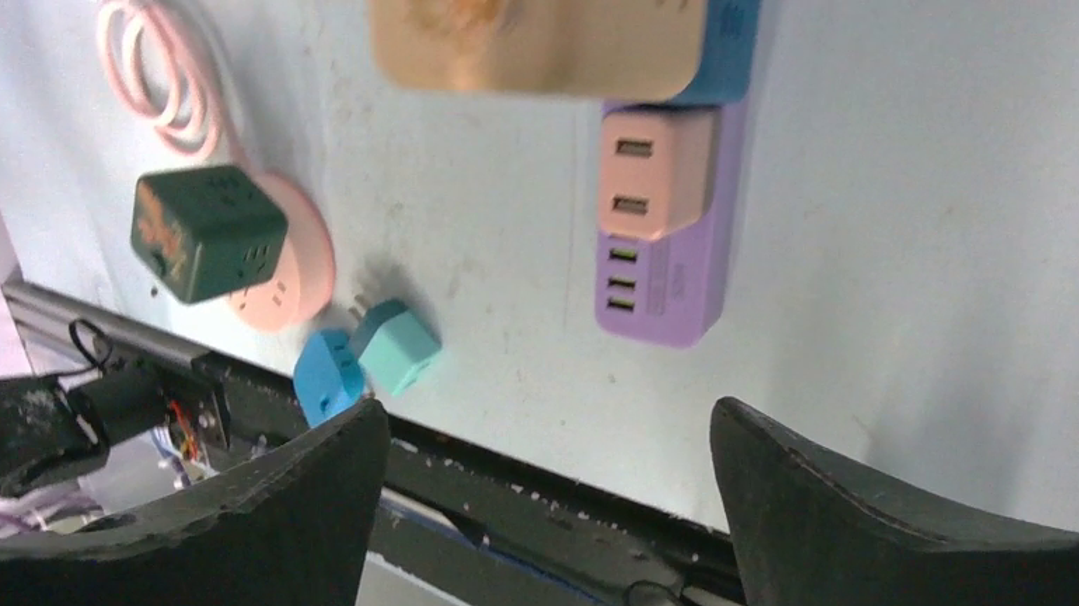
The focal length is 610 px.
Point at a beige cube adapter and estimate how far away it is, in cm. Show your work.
Position in the image: (580, 48)
Edge pixels: (373, 50), (701, 50)
Span in pixels = 701 − 373 = 328 px
True span ≈ 7.5 cm
Depth = focal length × true span ÷ span in pixels = 610 × 7.5 ÷ 328 = 13.9 cm
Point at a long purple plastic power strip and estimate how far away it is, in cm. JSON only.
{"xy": [678, 269], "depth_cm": 24.2}
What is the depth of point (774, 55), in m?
0.226
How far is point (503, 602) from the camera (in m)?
0.417
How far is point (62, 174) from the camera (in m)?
0.532
